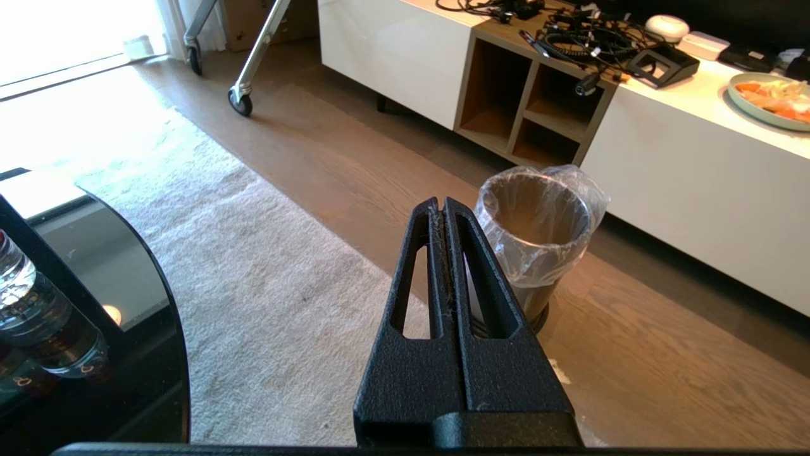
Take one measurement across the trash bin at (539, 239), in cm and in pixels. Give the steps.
Real size ≈ 19.7 cm
Edge pixels: (477, 202), (577, 261)
Size in pixels = √((577 - 477)² + (261 - 202)²) = 116 px
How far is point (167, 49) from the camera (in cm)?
165.7
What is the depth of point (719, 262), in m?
0.92
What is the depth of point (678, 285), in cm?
103.7
